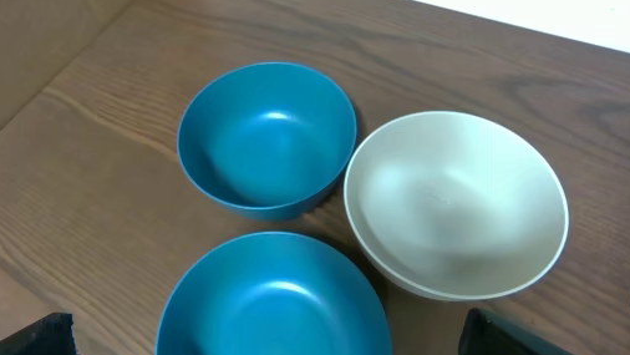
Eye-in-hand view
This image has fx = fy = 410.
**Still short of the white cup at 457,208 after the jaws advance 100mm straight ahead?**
yes

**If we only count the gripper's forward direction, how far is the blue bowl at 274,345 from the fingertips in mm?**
about 176mm

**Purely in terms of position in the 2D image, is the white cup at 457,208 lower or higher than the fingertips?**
higher

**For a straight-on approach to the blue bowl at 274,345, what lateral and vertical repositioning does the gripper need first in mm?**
13mm to the right and 194mm down

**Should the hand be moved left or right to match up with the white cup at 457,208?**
right

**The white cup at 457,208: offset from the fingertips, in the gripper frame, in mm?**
188mm to the right, 112mm down and 266mm forward

